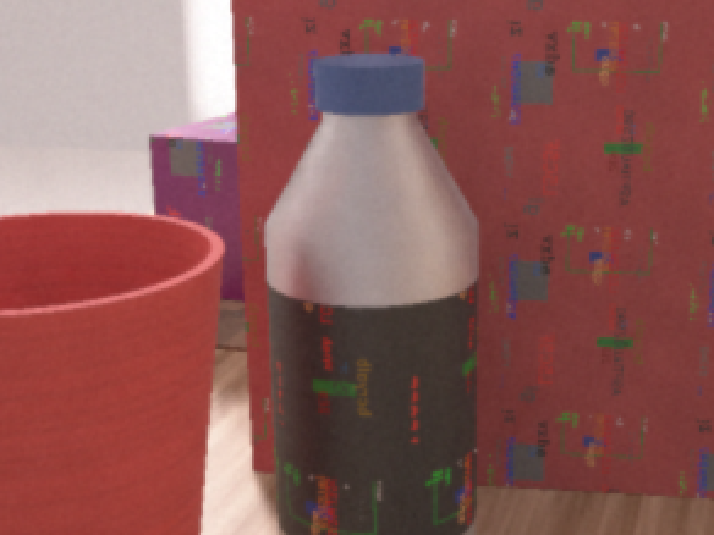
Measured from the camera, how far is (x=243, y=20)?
0.39m

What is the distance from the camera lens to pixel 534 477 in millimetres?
414

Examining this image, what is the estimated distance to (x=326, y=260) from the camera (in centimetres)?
32.3

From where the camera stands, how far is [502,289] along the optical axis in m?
0.40

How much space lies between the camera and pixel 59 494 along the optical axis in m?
0.28

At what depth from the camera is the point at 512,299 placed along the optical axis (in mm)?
398
